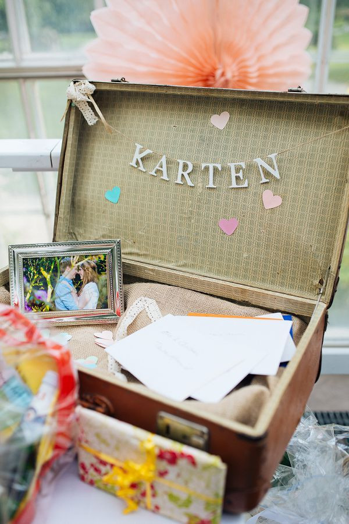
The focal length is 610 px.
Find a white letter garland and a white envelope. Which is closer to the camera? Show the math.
White letter garland: pixel (211, 166), depth ≈ 102.8 cm
White envelope: pixel (173, 357), depth ≈ 87.1 cm
Comparison: 87.1 < 102.8
Answer: white envelope
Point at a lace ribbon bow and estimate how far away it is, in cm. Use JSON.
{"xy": [81, 101], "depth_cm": 106.5}
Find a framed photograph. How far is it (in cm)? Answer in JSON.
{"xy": [68, 280], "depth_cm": 102.5}
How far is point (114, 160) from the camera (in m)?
1.103
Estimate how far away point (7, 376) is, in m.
0.781
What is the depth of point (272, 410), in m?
0.737
